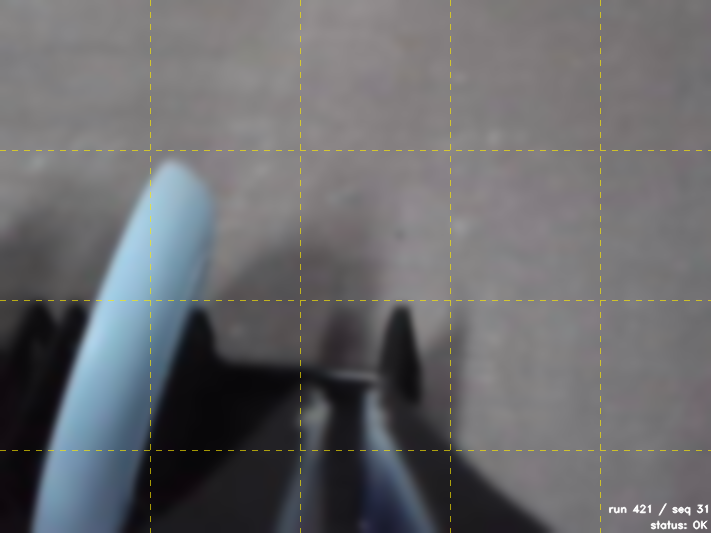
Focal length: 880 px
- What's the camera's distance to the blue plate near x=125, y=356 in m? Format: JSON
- {"estimate_m": 0.328}
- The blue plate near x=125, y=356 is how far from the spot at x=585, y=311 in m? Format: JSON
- {"estimate_m": 0.294}
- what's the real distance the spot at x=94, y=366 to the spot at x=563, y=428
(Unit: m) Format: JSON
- {"estimate_m": 0.265}
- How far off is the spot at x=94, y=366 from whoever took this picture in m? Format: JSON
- {"estimate_m": 0.320}
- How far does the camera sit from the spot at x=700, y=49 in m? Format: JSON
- {"estimate_m": 0.649}
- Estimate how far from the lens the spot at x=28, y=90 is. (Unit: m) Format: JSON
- {"estimate_m": 0.737}
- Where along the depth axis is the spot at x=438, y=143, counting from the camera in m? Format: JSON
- {"estimate_m": 0.629}
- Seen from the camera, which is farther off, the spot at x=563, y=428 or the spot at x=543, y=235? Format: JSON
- {"estimate": "spot at x=543, y=235"}
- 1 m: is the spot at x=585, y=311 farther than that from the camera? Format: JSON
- {"estimate": false}
